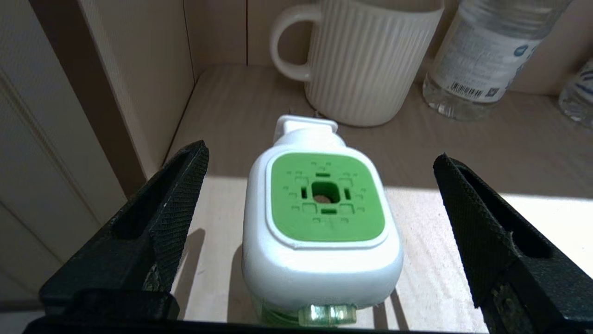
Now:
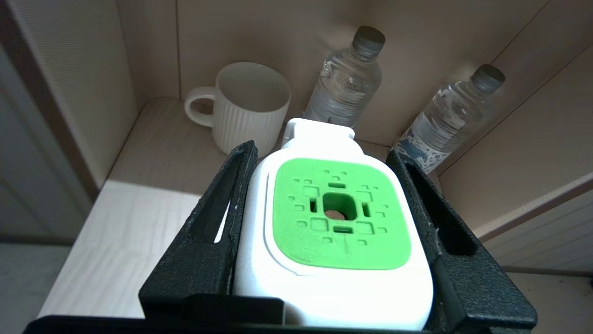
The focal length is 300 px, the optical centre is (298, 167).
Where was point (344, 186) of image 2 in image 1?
moved
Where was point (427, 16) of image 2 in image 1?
out of view
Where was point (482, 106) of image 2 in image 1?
out of view
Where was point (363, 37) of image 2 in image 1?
out of view
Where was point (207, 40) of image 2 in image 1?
out of view
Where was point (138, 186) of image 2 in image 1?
[212, 177]
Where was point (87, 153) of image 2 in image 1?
[124, 99]
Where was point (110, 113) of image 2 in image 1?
[157, 49]
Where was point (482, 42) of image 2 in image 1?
out of view
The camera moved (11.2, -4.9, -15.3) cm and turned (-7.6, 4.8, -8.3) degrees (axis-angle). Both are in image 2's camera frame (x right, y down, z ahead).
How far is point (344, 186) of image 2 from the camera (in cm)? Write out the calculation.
Same point in image 1: it moved, so can't triangulate
Estimated depth ≈ 8.8 cm
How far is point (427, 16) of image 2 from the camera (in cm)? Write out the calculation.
Same point in image 1: out of view, so can't triangulate
Estimated depth ≈ 32.8 cm
